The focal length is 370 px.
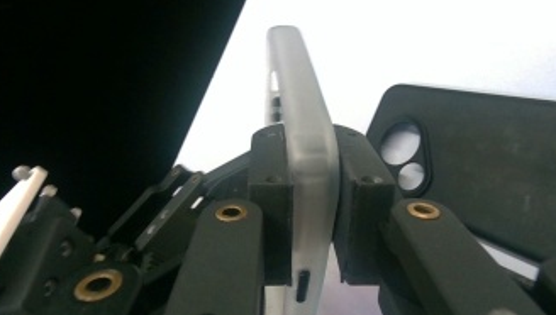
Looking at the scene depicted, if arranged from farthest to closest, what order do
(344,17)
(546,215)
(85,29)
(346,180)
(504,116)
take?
1. (85,29)
2. (344,17)
3. (504,116)
4. (546,215)
5. (346,180)

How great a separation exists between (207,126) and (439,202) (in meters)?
0.344

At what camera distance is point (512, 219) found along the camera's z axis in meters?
0.176

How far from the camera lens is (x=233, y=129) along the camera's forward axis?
434mm

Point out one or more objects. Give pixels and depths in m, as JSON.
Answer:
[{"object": "black case", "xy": [514, 171], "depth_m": 0.182}]

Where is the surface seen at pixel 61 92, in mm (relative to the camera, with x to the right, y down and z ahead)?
(-472, -142, 805)

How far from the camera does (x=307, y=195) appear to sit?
86 millimetres

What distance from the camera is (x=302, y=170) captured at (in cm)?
8.4

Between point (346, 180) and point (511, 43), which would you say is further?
point (511, 43)

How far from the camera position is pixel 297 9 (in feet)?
1.353

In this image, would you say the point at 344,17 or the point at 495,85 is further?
the point at 344,17

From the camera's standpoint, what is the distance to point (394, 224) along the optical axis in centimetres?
7.2

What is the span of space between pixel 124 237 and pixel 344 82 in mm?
213

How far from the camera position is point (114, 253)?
181 millimetres

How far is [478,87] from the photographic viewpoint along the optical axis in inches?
8.72

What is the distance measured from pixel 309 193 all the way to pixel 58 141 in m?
0.891

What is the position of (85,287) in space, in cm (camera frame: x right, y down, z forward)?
(-3.1, 2.1, 5.9)

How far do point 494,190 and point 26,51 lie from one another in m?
0.878
